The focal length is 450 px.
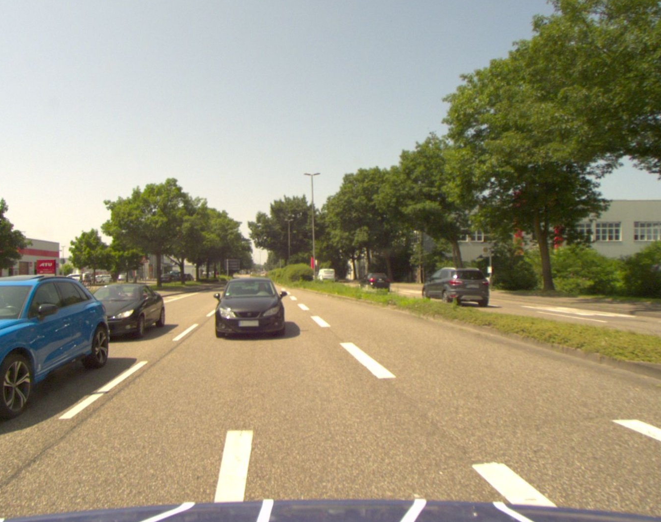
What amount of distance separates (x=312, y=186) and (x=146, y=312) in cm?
3081

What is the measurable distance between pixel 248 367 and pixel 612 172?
2377cm

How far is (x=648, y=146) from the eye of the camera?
20.5m

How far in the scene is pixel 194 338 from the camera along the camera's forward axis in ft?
36.9

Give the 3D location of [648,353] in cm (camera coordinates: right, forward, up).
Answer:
(459, 736, -139)

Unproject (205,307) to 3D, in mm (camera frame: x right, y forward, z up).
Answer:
(-6304, 21417, -2295)

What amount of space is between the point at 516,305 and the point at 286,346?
16267mm

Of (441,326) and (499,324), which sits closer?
(499,324)

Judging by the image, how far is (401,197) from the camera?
144 feet

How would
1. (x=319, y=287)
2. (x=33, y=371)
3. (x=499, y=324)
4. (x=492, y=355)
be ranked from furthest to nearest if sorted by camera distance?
(x=319, y=287), (x=499, y=324), (x=492, y=355), (x=33, y=371)

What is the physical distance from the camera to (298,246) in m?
79.5

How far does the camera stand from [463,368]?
25.3ft

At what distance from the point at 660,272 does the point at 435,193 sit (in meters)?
16.3

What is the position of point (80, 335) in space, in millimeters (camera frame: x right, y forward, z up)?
(-3889, 6425, -1153)

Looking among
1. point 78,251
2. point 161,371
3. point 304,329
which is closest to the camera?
point 161,371

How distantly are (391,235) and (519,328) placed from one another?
56.8 meters

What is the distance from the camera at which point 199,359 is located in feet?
27.9

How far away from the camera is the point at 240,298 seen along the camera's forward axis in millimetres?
12391

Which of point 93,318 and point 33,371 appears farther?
point 93,318

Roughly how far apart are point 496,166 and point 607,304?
8722mm

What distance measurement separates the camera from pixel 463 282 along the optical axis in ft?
59.8

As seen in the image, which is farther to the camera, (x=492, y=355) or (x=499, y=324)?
(x=499, y=324)

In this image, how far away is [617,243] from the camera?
253ft
